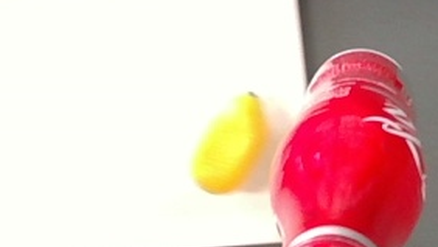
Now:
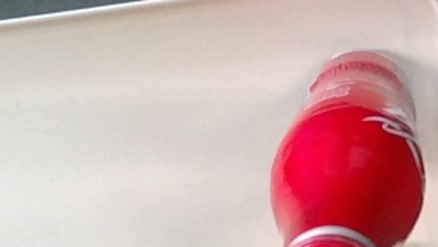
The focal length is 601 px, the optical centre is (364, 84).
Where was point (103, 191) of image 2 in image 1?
[67, 66]
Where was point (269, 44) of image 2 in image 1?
out of view
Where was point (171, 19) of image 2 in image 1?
out of view
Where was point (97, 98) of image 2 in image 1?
[66, 5]
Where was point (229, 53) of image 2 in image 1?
out of view
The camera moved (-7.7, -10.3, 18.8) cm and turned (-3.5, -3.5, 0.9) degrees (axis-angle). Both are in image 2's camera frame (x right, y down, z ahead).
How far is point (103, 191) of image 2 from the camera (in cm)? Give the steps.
Same point in image 1: (67, 66)
Lens distortion: small
Corrected for the turn = (67, 66) rotated by (3.5, 3.5, -0.9) degrees = (110, 34)
Parallax in y = 34 - 191 = -157 px
Pixels from centre = 34 - 84 = -50 px
Depth = (focal length * move down - pixels from centre * move ahead) / parallax = (601 * (-10.3) - (-50) * 18.8) / (-157) = (-6190.3 - (-940)) / (-157) = -5250.3 / (-157) = 33.4 cm
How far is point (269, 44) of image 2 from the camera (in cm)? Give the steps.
Same point in image 1: out of view, so can't triangulate
Depth by eye ≈ 31.2 cm
